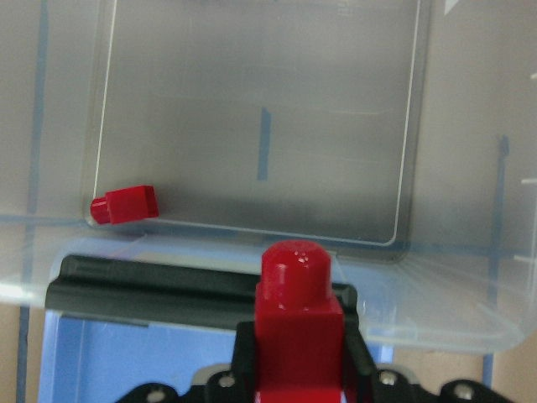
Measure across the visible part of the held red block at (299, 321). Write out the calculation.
Real span ≈ 3.4 cm
Edge pixels: (255, 321), (344, 321)
Apparent span = 344 − 255 = 89 px
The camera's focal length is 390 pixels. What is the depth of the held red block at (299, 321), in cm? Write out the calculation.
Depth = focal length × real span / apparent span = 390 × 3.4 / 89 = 14.9 cm
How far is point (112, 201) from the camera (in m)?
0.36
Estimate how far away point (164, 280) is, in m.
0.23
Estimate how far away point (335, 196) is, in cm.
39.1
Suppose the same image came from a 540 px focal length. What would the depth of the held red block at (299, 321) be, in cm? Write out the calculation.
Depth = focal length × real span / apparent span = 540 × 3.4 / 89 = 20.6 cm
